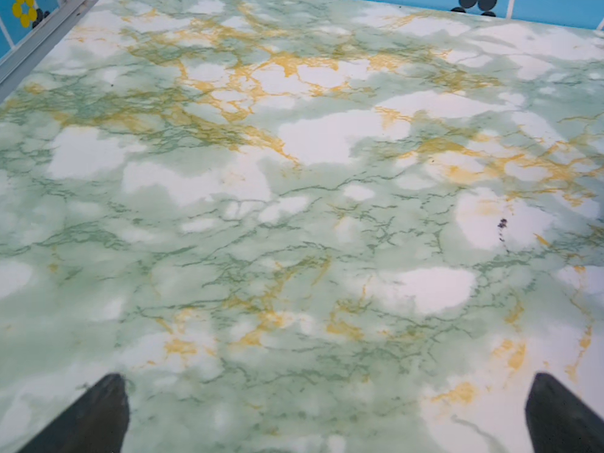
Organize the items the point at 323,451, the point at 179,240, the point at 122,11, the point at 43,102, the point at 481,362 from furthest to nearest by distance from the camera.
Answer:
the point at 122,11 → the point at 43,102 → the point at 179,240 → the point at 481,362 → the point at 323,451

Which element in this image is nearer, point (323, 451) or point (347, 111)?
point (323, 451)

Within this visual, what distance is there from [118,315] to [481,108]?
10.55 inches

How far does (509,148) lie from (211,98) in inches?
8.32

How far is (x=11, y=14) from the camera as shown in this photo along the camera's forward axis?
0.34 m

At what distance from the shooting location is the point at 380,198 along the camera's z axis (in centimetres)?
24.3

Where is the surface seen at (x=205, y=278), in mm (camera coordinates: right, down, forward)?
(-47, 22, 211)

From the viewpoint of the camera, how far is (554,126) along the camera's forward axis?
0.941 feet

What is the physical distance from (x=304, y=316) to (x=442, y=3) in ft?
1.22

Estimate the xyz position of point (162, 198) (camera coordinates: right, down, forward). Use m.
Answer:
(-0.078, -0.017, 0.237)

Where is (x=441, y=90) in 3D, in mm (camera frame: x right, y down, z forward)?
(111, -101, 306)

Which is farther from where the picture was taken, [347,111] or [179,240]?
[347,111]

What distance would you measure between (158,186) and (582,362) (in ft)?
0.76

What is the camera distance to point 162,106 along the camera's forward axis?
280 mm

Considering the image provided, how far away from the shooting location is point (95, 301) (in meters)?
0.20

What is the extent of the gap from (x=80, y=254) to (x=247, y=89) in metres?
0.15

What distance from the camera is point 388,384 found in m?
0.19

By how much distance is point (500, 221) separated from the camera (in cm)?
23.6

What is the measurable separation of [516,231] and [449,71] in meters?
0.15

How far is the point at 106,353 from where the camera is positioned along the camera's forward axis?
190mm

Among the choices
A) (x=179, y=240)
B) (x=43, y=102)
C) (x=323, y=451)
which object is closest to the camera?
(x=323, y=451)

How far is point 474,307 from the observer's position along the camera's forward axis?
0.21m
